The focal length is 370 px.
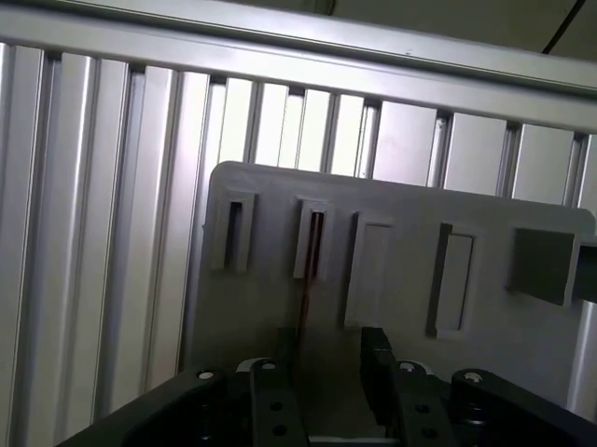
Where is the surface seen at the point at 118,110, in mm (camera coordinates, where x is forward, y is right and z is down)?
(180, -89, -58)

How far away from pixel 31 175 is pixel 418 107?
7.74 inches

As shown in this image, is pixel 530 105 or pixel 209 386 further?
pixel 530 105

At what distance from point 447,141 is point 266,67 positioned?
102 millimetres

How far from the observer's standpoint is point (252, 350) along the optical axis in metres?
0.184

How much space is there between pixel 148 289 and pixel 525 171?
0.684 ft

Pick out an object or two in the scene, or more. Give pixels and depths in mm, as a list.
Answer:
- grey fixture plate (261, 308): 183 mm

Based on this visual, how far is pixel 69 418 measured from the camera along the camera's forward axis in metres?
0.186

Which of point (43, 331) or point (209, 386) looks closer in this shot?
point (209, 386)

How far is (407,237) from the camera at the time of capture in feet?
0.612

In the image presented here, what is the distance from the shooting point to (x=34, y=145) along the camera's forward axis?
0.177 metres

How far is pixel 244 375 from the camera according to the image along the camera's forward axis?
0.112 metres

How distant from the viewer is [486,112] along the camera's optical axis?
0.195 metres

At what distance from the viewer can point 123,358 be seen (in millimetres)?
186

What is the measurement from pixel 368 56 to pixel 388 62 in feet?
0.039

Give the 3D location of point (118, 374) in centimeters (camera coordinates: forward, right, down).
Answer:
(18.7, -9.2, 7.5)

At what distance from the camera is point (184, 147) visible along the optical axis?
183mm
